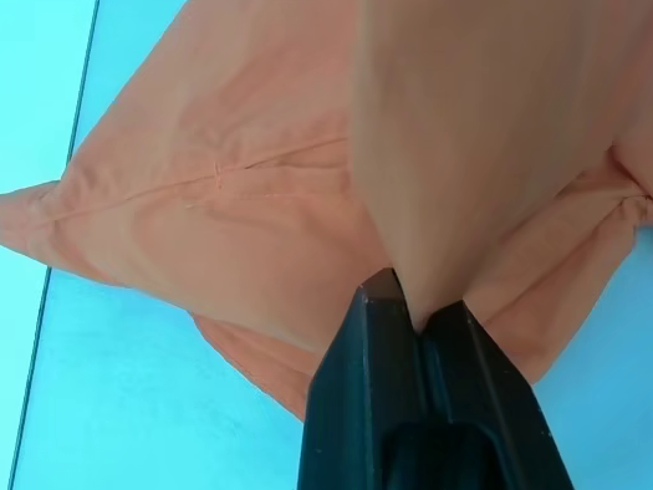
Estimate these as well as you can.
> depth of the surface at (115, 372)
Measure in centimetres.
25.5 cm
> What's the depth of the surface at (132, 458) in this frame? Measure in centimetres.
24.4 cm
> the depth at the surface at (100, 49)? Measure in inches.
11.3 in
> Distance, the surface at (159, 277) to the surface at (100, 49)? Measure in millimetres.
181 mm
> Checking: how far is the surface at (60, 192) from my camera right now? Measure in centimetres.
20.3 cm
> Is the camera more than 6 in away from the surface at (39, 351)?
yes
